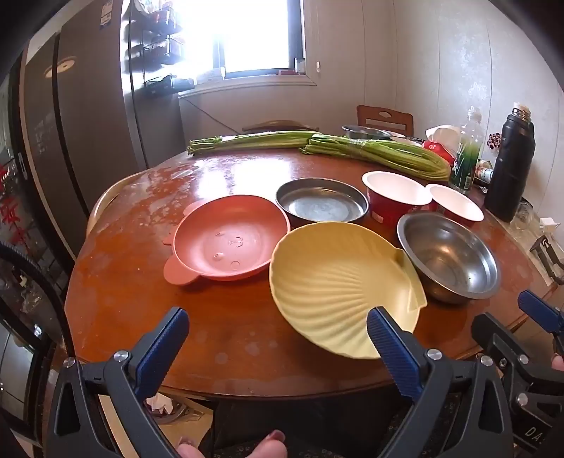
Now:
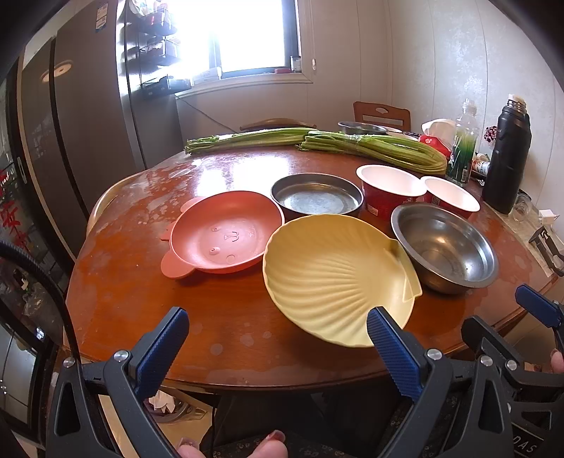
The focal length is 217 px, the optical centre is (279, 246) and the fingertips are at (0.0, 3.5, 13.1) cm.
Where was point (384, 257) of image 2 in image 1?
[390, 266]
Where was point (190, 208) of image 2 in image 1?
[193, 211]
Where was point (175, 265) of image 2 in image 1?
[178, 271]
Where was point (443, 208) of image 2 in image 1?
[447, 217]
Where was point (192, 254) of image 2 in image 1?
[195, 259]
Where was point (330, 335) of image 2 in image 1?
[336, 347]
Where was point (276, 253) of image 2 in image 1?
[283, 262]
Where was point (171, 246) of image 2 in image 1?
[174, 251]
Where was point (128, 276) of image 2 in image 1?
[130, 280]
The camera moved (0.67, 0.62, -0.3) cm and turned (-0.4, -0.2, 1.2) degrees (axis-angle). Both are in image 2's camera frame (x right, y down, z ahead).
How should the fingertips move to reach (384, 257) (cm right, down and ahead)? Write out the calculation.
Match in image 1: (390, 266)
Lens distortion: too large to triangulate
Depth ~ 20.9 cm
Right of the camera ~ 10.9 cm
Down from the camera ~ 1.1 cm
From the fingertips = (right, down, depth) - fingertips = (10.9, 1.1, 20.9) - (0.0, 3.5, 13.1) = (10.9, -2.4, 7.8) cm
Would closing now pinch that exact spot? no
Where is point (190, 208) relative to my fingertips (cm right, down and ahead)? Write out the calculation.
Match in image 1: (193, 211)
Lens distortion: small
Without the rotation = (193, 211) rotated by (0.4, 0.2, -1.2) degrees = (193, 211)
Parallax in x = 193 - 190 = 3 px, too small to triangulate
Depth ~ 27.5 cm
Right of the camera ~ -12.2 cm
Down from the camera ~ -5.2 cm
From the fingertips = (right, down, depth) - fingertips = (-12.2, -5.2, 27.5) - (0.0, 3.5, 13.1) = (-12.2, -8.7, 14.4) cm
Would closing now pinch that exact spot? no
